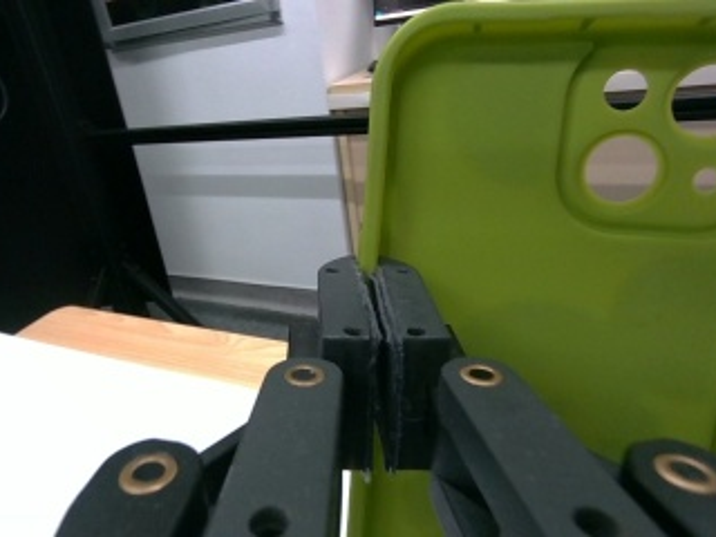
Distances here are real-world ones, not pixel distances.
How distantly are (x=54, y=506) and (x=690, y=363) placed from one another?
39.5 cm

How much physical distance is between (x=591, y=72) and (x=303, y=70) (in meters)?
1.307

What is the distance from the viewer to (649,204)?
0.119 metres

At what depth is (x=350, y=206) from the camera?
148.9cm

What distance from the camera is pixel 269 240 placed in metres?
1.637

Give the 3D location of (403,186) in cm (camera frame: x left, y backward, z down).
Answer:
(-1.2, -12.9, -2.1)

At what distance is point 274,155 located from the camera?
1477 millimetres

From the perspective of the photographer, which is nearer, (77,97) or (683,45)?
(683,45)

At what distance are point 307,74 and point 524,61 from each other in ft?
4.262

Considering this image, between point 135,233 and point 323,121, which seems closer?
point 323,121

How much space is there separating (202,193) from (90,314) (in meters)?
1.079

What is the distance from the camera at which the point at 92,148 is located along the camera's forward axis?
1366 mm

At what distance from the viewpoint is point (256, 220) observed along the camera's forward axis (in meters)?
1.615

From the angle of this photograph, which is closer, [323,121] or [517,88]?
[517,88]

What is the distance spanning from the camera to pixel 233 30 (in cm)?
131.8

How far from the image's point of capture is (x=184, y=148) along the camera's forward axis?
1.581m

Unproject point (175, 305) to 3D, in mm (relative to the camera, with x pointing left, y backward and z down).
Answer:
(621, -1613, 125)

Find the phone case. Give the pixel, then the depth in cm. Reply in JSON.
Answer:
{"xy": [567, 291], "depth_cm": 12.9}
